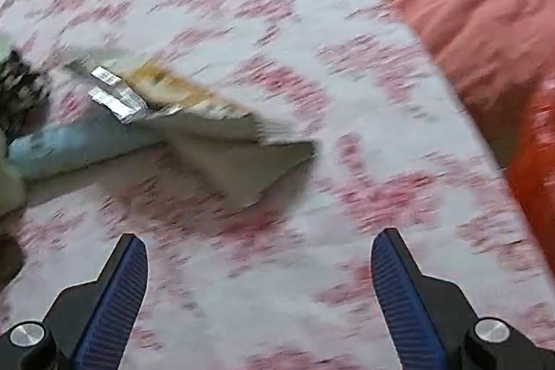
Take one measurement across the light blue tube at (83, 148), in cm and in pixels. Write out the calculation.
True size ≈ 2.4 cm
Edge pixels: (76, 121), (88, 166)
Apparent size = √((88 - 76)² + (166 - 121)²) = 47 px
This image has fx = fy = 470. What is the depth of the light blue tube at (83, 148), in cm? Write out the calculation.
Distance from the camera = focal length × true size / apparent size = 470 × 2.4 / 47 = 24.0 cm
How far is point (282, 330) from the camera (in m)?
0.161
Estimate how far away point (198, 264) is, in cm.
18.8
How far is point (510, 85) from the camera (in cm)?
59.3
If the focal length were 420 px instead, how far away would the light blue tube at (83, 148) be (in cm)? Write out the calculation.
Distance from the camera = focal length × true size / apparent size = 420 × 2.4 / 47 = 21.4 cm
